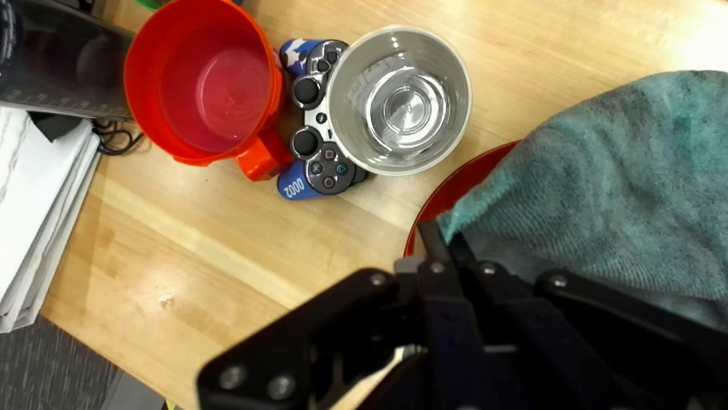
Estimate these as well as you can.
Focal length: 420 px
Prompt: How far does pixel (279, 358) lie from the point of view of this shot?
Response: 8.8 cm

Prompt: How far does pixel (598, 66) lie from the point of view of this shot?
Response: 35.2 cm

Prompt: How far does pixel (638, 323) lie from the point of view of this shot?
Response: 10.1 cm

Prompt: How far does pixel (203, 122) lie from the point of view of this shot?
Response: 42.2 cm

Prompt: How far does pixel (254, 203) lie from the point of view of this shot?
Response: 43.6 cm

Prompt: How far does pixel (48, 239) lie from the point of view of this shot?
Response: 47.0 cm

